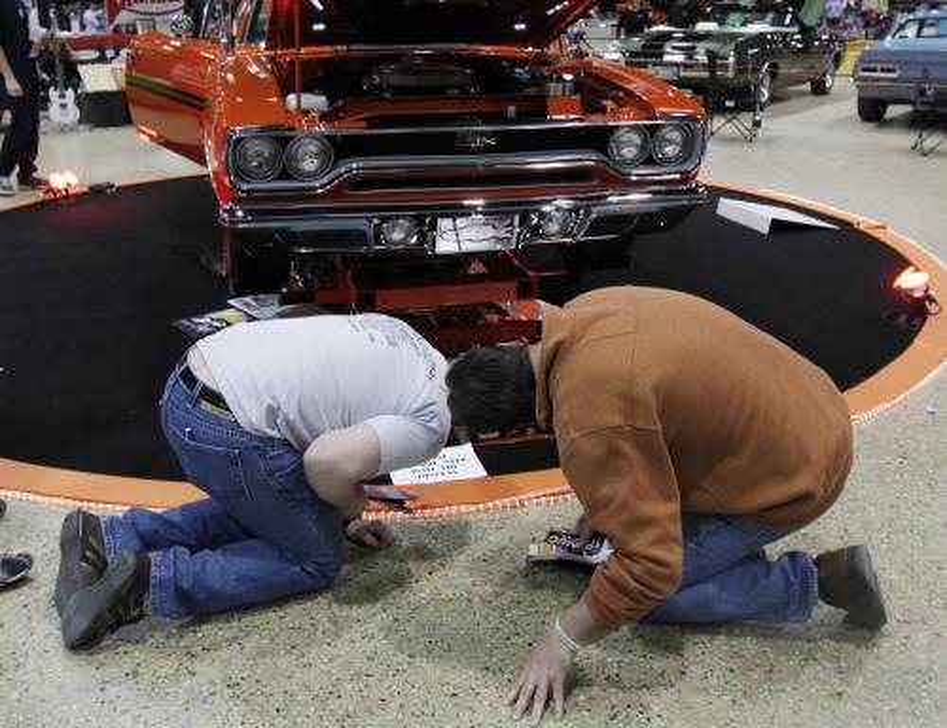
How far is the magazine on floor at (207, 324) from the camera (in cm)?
395.3
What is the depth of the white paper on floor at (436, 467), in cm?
287.5
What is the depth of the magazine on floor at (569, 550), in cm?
238.1
